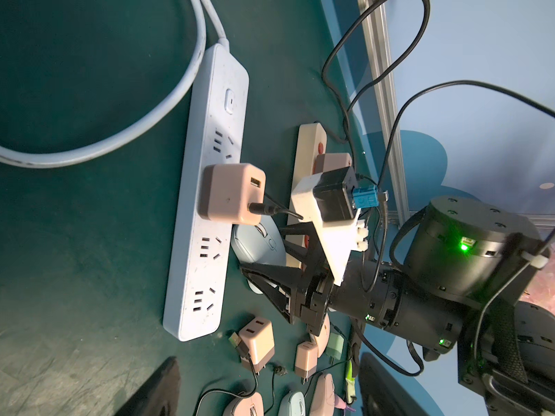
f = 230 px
Question: What's the camera depth reading for the pink charger at column 231, row 192 in centimetres? Leave out the unit.
Answer: 17.0

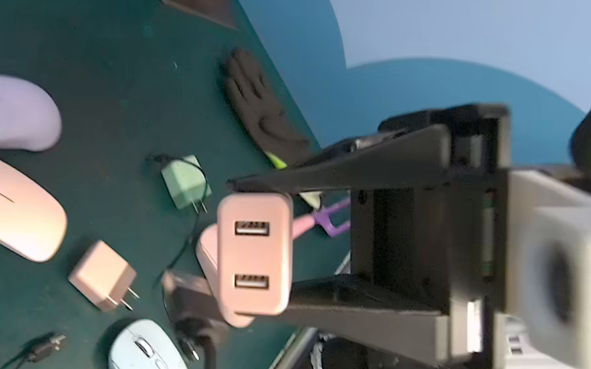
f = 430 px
Question: What's the camera depth reading for point column 76, row 253 in centimetres? Leave out the unit.
Answer: 35.4

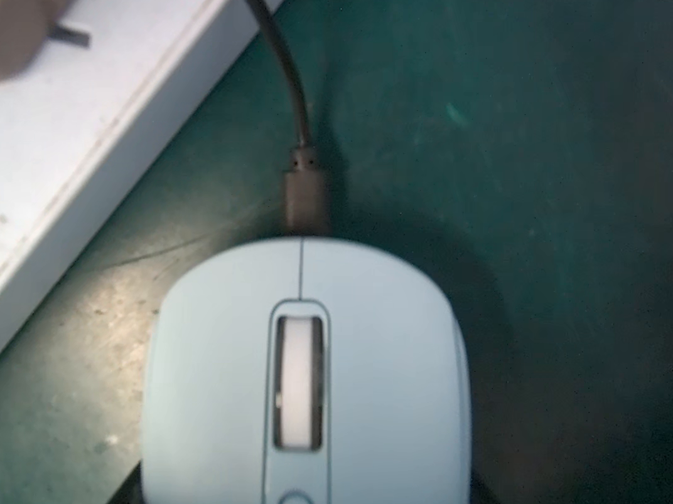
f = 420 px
Question: What's the camera depth reading for the blue mouse at column 303, row 436 in centimetres? Leave out the unit.
Answer: 7.0

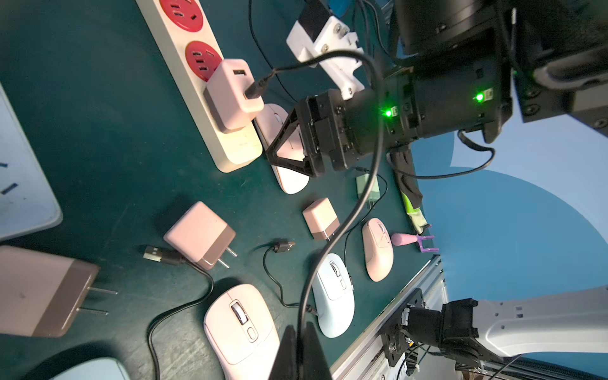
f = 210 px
Question: What's the camera depth reading for the cream power strip at column 230, row 145 in centimetres? Leave out the unit.
Answer: 20.6

